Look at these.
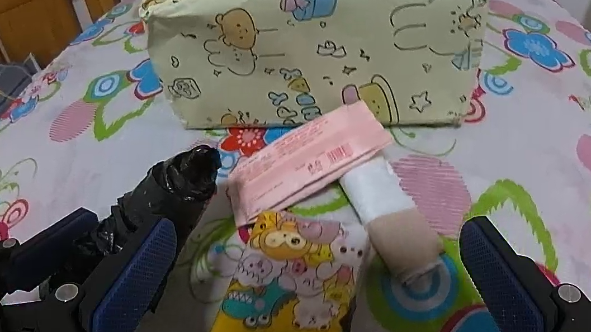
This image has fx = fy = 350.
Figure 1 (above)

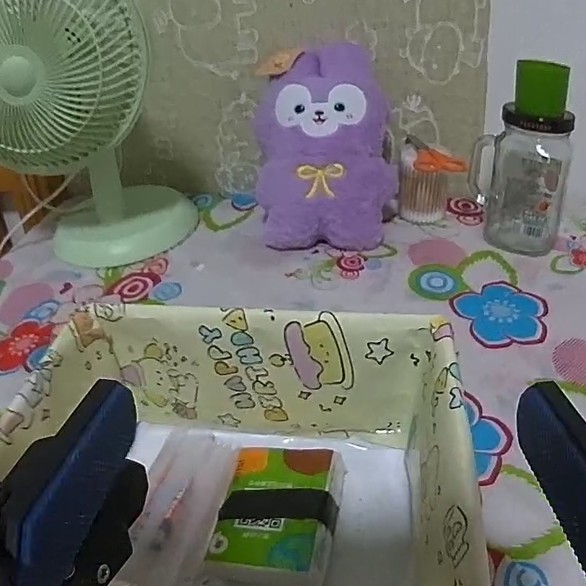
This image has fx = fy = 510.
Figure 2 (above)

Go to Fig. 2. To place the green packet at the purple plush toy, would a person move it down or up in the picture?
up
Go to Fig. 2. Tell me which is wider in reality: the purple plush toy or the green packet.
the purple plush toy
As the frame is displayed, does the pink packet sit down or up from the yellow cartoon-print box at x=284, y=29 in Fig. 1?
down
